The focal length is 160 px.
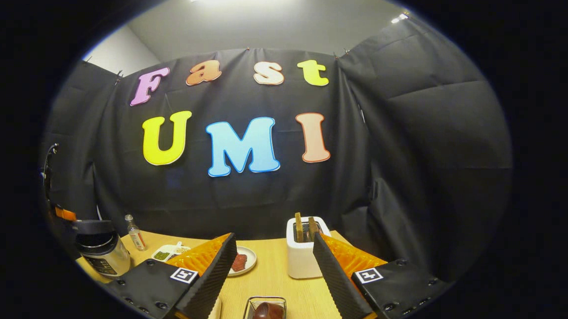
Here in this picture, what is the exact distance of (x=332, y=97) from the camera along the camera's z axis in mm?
891

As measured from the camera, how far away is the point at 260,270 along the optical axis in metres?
0.39

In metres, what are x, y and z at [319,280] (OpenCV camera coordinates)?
(0.110, 0.396, 0.323)

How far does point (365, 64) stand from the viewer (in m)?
0.70

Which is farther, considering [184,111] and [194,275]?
[184,111]

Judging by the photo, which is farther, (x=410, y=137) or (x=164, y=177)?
(x=164, y=177)

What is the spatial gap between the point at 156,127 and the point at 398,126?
1.22 meters

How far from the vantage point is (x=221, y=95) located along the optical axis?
73.4 cm

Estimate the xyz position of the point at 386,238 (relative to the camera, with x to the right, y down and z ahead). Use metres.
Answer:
(0.535, 0.442, 0.591)

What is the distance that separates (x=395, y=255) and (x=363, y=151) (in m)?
0.67

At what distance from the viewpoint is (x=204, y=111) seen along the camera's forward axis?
702 mm

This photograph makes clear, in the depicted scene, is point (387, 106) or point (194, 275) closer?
point (194, 275)

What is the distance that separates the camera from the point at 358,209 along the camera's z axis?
77.4cm

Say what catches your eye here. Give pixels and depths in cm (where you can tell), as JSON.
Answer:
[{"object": "white toaster", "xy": [304, 257], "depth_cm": 32.4}, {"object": "small bottle", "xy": [135, 233]}, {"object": "rice cooker", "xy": [102, 252]}, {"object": "wire chopstick holder", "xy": [252, 307]}]

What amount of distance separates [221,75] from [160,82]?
0.42m

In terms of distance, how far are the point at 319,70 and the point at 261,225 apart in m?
1.14

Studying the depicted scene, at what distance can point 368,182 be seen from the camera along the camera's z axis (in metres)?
0.80

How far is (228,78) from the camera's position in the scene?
2.475ft
